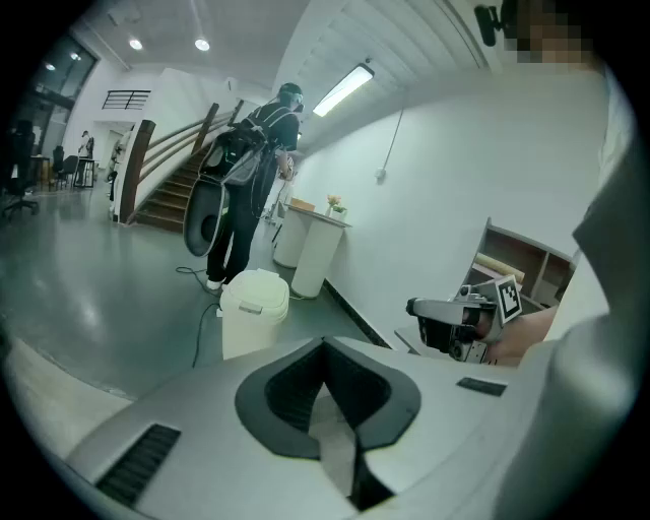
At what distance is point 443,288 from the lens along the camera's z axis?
0.776 metres

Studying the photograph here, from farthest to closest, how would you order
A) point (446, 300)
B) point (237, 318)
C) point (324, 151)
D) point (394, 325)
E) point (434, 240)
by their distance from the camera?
1. point (324, 151)
2. point (394, 325)
3. point (434, 240)
4. point (446, 300)
5. point (237, 318)

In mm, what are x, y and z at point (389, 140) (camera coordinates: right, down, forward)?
(685, -1295, 1340)

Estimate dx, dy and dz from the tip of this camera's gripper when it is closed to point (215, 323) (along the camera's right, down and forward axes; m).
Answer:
(-0.646, 0.314, 0.630)

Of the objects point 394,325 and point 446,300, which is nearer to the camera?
point 446,300

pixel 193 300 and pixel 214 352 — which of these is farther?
pixel 193 300

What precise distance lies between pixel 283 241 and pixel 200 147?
141.23 inches

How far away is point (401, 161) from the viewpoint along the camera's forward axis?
1186 mm

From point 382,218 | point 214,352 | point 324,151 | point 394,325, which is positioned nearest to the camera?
point 214,352

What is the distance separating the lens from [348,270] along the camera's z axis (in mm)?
1548

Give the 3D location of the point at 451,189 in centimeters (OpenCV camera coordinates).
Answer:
(83.6, -47.4, 80.0)

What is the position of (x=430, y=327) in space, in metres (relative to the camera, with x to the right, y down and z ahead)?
(0.169, 0.110, 0.210)

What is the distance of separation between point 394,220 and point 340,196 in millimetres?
1009

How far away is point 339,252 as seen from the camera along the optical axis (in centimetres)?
173.9

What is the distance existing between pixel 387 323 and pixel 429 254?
0.578 meters

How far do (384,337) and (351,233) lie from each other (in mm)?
1064

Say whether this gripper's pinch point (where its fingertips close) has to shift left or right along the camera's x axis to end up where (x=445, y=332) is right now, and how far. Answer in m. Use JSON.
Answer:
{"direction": "right", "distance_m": 0.187}

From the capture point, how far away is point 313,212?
1.225 meters

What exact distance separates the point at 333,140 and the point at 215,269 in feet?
10.068

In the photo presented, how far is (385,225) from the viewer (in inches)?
49.44

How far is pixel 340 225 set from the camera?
4.210 ft

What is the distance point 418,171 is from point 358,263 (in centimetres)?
97.6

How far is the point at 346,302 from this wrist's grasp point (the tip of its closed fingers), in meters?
1.420

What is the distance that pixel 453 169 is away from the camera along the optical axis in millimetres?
787

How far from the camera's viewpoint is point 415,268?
958 millimetres

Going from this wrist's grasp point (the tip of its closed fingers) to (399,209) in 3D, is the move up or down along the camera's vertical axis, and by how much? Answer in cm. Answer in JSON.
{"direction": "up", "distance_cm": 46.9}
